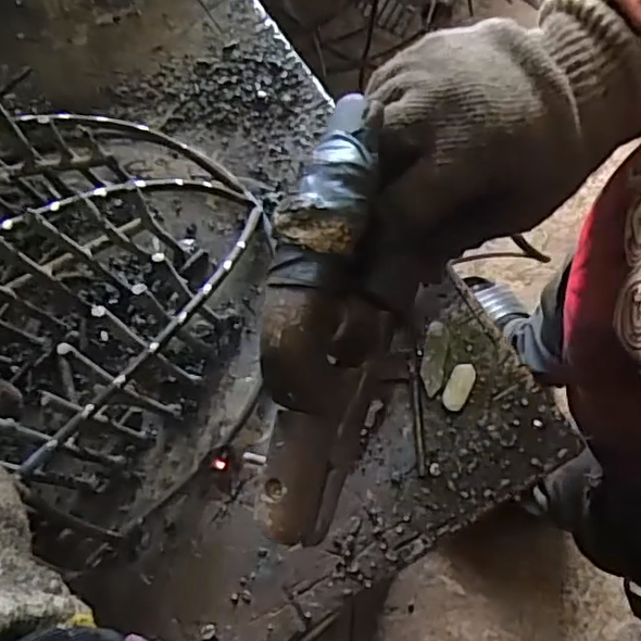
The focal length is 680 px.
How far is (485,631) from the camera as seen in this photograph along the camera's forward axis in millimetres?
1119

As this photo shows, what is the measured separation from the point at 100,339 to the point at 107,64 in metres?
0.183

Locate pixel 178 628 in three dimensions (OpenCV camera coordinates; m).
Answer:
(-0.066, 0.144, 0.318)

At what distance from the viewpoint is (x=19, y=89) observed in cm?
42.8

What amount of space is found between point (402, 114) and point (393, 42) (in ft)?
4.185

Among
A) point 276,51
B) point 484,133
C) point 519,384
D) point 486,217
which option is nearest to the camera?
point 484,133

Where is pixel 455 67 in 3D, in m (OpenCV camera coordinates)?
(0.058, -0.107, 0.289)

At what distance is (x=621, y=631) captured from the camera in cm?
109.9

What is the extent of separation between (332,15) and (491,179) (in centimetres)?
132.7

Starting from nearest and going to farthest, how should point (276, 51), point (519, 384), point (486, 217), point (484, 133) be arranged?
1. point (484, 133)
2. point (486, 217)
3. point (519, 384)
4. point (276, 51)

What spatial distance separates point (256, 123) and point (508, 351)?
7.75 inches

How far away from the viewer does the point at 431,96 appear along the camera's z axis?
286 millimetres

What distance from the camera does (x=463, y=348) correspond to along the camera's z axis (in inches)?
13.61

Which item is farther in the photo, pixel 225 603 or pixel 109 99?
pixel 109 99

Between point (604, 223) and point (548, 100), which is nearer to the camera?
point (548, 100)

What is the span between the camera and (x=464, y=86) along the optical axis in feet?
0.928

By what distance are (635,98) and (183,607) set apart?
0.309 metres

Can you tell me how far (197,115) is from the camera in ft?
1.349

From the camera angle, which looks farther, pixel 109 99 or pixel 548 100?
pixel 109 99

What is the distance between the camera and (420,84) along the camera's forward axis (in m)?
0.291

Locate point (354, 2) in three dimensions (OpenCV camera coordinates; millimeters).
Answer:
(74, -688, 1470)

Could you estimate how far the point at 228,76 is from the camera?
1.358 feet

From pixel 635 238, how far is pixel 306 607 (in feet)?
0.726
